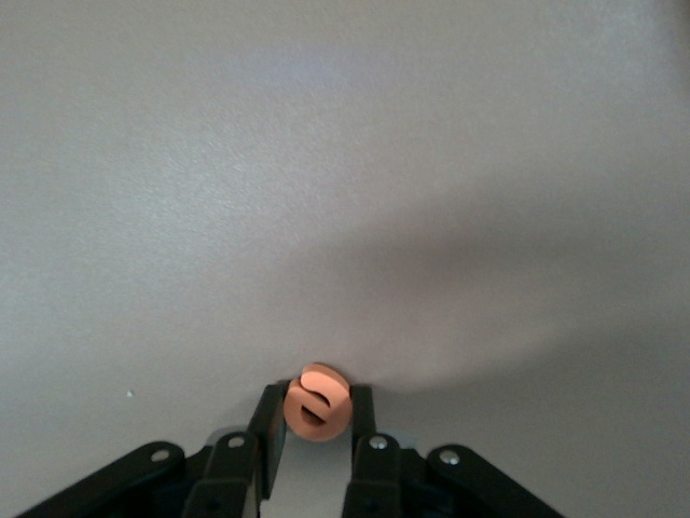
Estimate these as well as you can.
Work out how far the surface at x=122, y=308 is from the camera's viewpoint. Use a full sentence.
The surface at x=122, y=308 appears at a camera distance of 6.5 in.
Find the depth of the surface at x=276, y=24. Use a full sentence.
The camera depth at the surface at x=276, y=24 is 5.8 in.
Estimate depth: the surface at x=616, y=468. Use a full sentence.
The estimated depth of the surface at x=616, y=468 from the camera is 5.9 in.
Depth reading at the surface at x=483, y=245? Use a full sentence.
From the lens, the surface at x=483, y=245 is about 5.8 in away.
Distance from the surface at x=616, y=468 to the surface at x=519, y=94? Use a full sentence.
The real-world distance between the surface at x=519, y=94 and the surface at x=616, y=468 is approximately 5.5 in.
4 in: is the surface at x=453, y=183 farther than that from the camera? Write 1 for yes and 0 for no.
1
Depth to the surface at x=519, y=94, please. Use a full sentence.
The distance between the lens and the surface at x=519, y=94 is 5.6 in.
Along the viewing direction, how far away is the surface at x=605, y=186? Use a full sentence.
In camera coordinates, the surface at x=605, y=186 has a depth of 5.6 in.
